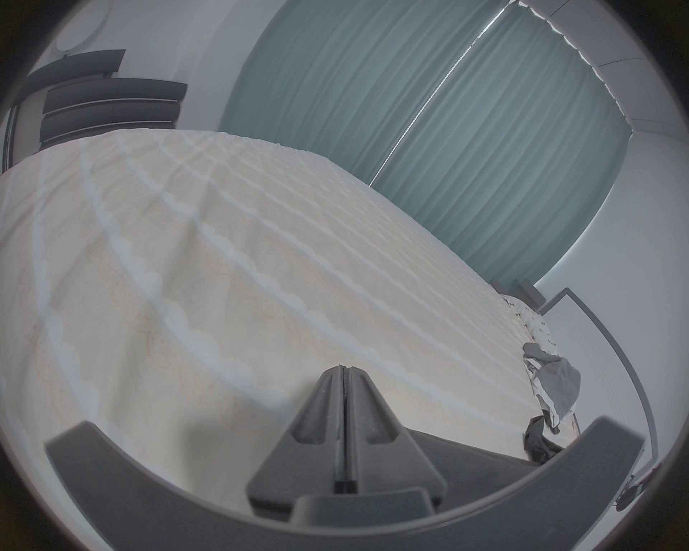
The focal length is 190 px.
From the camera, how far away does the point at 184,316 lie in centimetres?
9.9

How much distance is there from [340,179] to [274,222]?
57.3cm

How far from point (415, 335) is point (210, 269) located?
0.771 ft

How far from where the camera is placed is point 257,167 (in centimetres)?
35.2

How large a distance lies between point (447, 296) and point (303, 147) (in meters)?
1.551

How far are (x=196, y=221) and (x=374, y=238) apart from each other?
31.8 cm

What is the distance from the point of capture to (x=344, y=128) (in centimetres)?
118.2

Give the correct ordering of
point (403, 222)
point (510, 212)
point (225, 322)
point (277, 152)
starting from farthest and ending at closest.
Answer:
point (510, 212) > point (403, 222) > point (277, 152) > point (225, 322)

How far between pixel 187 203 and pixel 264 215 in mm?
99

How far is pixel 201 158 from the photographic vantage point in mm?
255

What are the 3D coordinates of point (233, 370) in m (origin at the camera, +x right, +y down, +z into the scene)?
(-0.067, 0.058, 0.097)

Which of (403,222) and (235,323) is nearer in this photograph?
(235,323)

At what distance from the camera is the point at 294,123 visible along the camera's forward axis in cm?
124.5

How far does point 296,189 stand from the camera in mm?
368

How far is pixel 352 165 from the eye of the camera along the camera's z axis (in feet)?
4.277

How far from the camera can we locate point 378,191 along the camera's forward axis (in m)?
1.348

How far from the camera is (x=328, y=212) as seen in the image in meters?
0.356

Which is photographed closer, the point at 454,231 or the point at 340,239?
the point at 340,239

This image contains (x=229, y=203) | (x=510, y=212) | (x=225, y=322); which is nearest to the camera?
(x=225, y=322)

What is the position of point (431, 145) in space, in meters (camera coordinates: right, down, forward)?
(0.623, -0.923, 1.081)

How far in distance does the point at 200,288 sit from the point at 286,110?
1.793 m

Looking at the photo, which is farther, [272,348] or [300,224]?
[300,224]

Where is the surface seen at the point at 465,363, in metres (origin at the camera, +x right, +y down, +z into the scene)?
(0.189, 0.137, 0.240)
